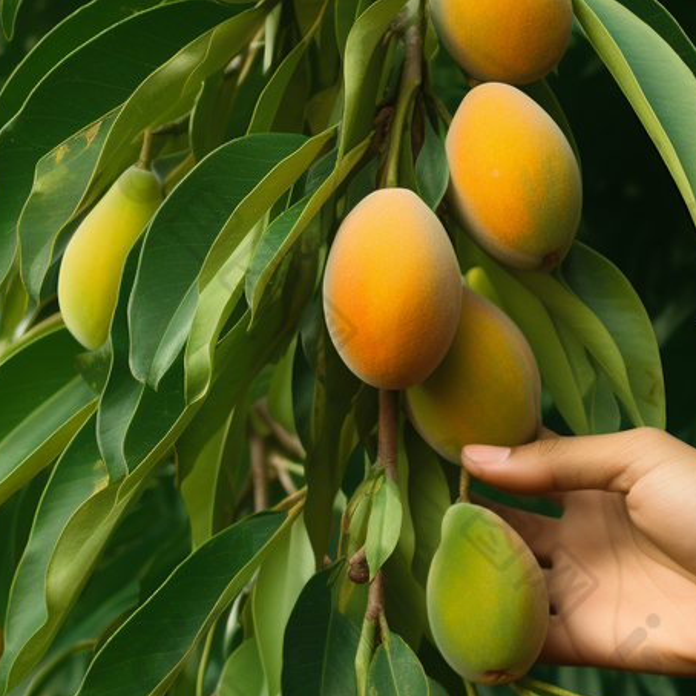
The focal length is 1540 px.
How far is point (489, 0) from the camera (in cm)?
73.7
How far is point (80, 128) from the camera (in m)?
0.81
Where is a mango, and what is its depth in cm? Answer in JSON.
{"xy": [391, 290], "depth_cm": 68.4}
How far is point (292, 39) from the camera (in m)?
0.88
